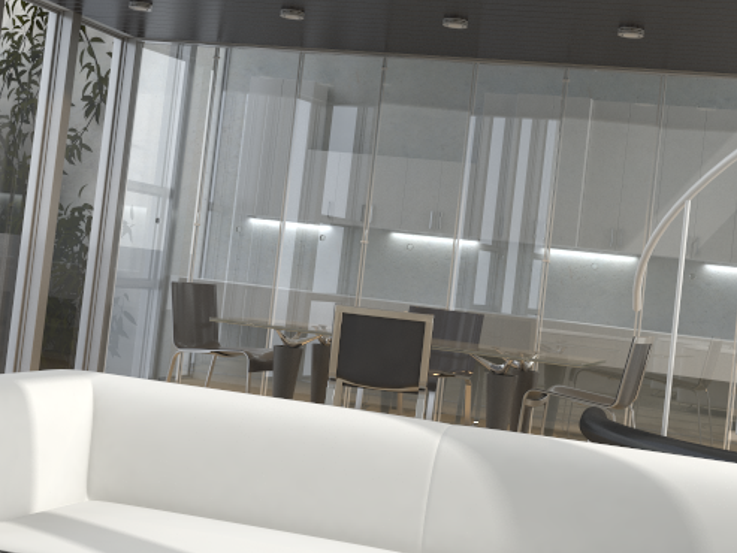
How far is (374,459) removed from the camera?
3.66 metres

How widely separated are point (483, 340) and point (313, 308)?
1290 mm

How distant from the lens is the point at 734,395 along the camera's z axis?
28.5 feet

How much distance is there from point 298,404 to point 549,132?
18.5 feet

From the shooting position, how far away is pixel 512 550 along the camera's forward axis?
3507mm

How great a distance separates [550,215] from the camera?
9.11m

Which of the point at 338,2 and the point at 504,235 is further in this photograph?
the point at 504,235

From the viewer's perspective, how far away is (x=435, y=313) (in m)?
8.80

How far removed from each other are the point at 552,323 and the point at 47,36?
13.2 feet

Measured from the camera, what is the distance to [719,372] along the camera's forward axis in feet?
28.6

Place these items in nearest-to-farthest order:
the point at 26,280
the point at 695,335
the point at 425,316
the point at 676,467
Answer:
the point at 676,467, the point at 425,316, the point at 695,335, the point at 26,280

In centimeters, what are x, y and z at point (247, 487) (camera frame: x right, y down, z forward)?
(-34, 59, 375)

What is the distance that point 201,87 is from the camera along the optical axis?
32.8ft

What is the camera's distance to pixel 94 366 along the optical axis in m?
10.2

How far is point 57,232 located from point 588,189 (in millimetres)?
3813

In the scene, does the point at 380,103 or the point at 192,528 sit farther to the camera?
the point at 380,103

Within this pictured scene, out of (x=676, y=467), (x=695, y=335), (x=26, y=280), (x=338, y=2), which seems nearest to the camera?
(x=676, y=467)

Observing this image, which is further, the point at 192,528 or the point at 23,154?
the point at 23,154

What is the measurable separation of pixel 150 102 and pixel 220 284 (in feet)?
5.00

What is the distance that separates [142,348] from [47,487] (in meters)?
6.44

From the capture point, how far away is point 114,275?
10224 millimetres

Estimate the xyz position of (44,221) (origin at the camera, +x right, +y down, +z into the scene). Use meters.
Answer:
(-2.26, -0.38, 9.33)

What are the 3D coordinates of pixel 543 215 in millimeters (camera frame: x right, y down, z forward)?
(1211, -419, 9121)
